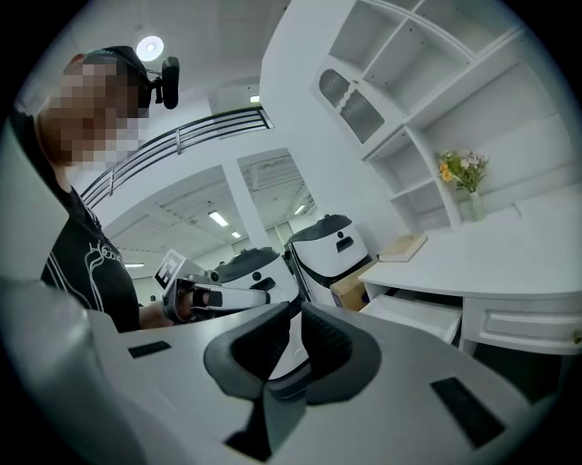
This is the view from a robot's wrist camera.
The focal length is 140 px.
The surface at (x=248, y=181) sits 268.0 cm from the camera.
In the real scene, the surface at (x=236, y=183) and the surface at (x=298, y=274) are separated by 139.3 cm, point to point.
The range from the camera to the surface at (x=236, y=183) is 168.7 cm.
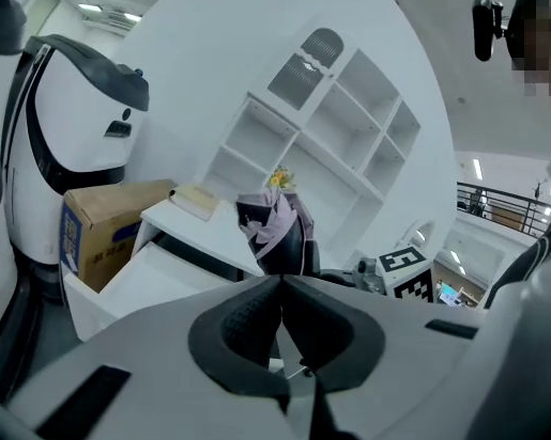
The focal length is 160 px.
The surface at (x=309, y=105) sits 64.8 cm from the camera.
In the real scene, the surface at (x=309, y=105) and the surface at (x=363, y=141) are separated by 46.1 cm, point to point.
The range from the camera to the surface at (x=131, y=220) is 46.1 cm.
